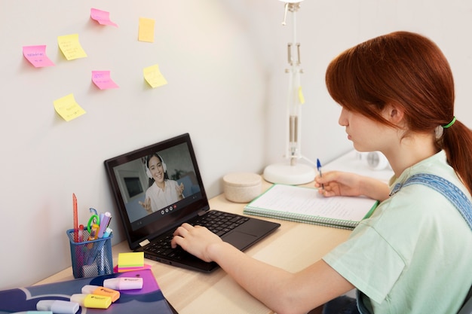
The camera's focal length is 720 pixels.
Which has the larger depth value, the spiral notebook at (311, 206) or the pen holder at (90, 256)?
spiral notebook

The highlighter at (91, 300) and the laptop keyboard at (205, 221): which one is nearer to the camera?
highlighter

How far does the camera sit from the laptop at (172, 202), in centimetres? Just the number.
170.5

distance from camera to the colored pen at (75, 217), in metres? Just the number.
1.445

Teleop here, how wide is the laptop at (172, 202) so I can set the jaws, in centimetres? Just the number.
23.9

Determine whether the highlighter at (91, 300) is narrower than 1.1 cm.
Nope.

